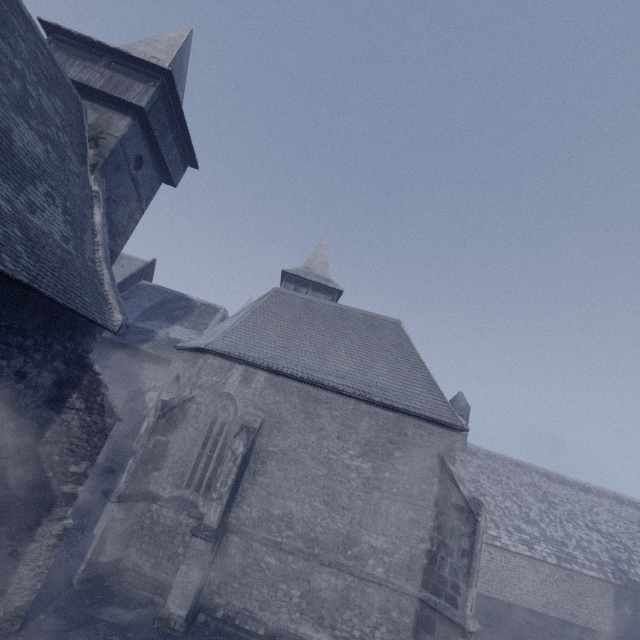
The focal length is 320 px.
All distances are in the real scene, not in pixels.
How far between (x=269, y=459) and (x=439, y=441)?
5.99m

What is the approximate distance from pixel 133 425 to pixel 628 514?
38968 millimetres

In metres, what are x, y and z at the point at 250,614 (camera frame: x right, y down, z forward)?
(-2.09, 8.87, 9.63)

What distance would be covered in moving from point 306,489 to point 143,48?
1740 centimetres

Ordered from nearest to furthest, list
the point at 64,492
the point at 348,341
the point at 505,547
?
the point at 64,492
the point at 348,341
the point at 505,547

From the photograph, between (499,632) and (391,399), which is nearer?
(391,399)

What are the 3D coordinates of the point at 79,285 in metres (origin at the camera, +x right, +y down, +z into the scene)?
(-5.61, -0.80, 7.46)

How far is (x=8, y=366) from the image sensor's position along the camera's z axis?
20.7 ft

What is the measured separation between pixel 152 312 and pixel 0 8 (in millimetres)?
14355

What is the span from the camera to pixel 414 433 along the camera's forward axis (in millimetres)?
11320

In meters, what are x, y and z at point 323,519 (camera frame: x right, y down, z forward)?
(0.12, 6.56, 10.52)

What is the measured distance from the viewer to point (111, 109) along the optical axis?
10.5 metres

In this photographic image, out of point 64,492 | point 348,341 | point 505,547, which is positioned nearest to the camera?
point 64,492

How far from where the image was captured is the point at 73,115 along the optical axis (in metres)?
9.34

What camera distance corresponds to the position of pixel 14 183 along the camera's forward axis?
6.27m

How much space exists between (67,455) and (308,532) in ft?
24.0

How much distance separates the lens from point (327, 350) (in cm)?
1361

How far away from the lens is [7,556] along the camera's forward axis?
7.11m

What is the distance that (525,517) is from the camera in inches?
915

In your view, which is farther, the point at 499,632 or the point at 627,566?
the point at 627,566

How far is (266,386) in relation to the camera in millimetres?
12094

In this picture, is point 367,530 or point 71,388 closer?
point 71,388

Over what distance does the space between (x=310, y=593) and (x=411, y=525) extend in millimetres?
3708
